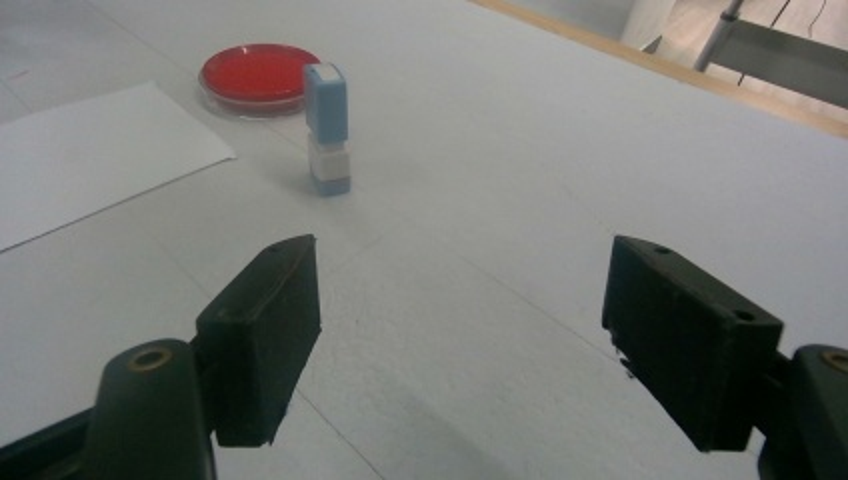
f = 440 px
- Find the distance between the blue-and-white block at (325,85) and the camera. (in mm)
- Maybe 186 millimeters.
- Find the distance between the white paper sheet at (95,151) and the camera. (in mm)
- Maybe 233 millimeters.
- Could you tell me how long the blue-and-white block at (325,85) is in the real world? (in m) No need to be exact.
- Looks like 0.03 meters.
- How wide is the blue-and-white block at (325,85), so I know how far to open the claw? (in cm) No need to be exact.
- Roughly 2 centimeters.
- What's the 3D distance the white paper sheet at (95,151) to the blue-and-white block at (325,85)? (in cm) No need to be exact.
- I get 14 centimeters.
